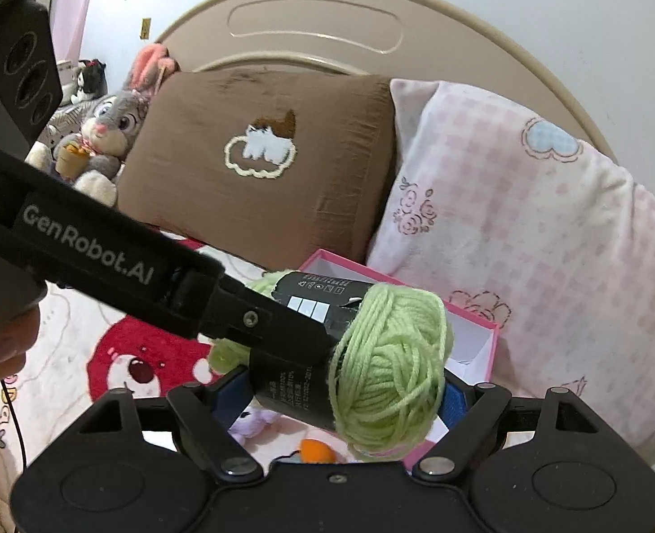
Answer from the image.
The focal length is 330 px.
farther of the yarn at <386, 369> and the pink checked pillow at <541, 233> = pink checked pillow
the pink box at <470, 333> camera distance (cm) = 44
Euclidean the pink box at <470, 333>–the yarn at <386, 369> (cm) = 39
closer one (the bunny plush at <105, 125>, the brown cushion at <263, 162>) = brown cushion
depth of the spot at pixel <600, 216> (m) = 0.30
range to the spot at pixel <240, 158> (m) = 0.53
